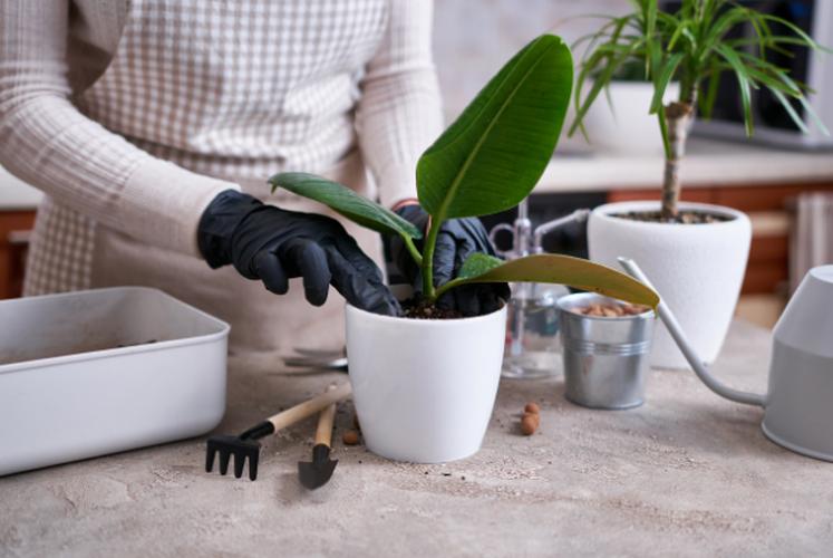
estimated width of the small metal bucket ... 9 cm
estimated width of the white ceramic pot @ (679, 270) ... 17 cm
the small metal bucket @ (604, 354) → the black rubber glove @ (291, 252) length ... 32 cm
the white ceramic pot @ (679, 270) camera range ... 147 cm
